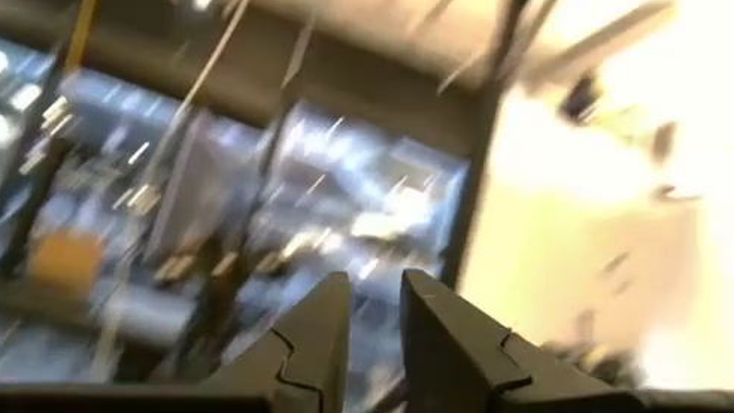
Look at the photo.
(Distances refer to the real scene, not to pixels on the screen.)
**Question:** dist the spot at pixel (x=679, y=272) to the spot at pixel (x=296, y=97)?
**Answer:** They're about 2.60m apart.

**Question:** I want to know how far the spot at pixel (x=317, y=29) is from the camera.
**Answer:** 3.08m from the camera.

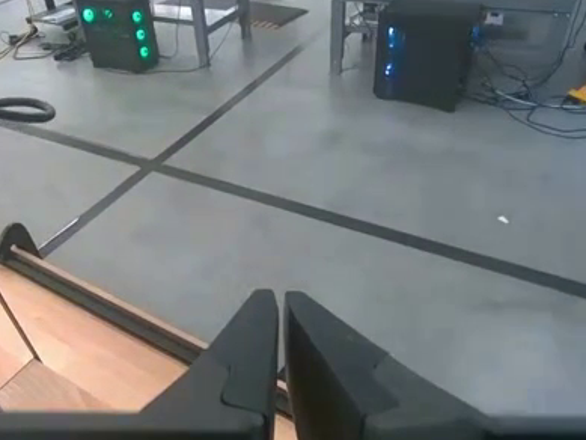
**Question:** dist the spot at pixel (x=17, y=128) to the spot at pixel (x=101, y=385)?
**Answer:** They're about 2.78m apart.

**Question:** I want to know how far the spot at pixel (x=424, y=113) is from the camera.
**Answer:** 2.76m from the camera.

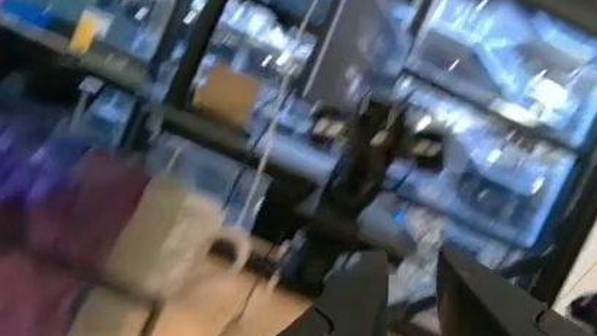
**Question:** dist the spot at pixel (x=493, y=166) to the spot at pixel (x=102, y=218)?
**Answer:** They're about 3.11m apart.

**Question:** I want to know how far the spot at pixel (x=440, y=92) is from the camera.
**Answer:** 3.02m from the camera.

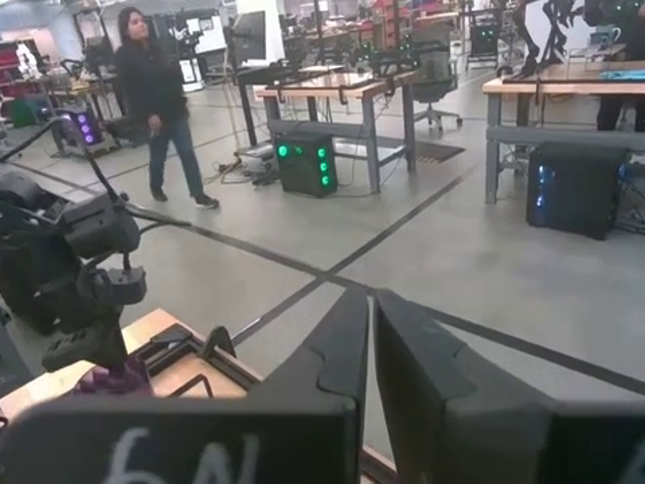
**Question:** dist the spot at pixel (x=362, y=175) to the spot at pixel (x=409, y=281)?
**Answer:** They're about 1.75m apart.

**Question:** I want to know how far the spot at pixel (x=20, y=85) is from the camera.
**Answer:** 4.61m from the camera.

